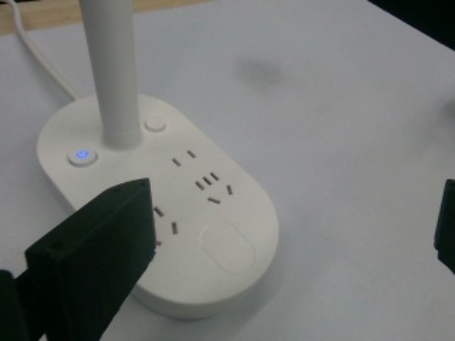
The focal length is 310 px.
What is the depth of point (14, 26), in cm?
29.5
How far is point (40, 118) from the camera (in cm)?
23.8
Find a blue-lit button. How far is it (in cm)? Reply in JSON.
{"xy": [81, 154], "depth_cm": 19.0}
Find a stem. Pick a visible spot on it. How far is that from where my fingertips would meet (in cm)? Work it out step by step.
Where the fingertips would meet: pixel (292, 191), depth ≈ 11.4 cm
Stem: pixel (115, 70), depth ≈ 15.8 cm
Ahead = object depth - fingertip depth = 15.8 - 11.4 = 4.4 cm
Right of the fingertips ≈ -8.7 cm
Down from the fingertips ≈ -5.9 cm
Distance = √(ahead² + right² + down²) = √(4.4² + (-8.7)² + (-5.9)²) = 11.4 cm
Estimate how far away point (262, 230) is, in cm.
19.1
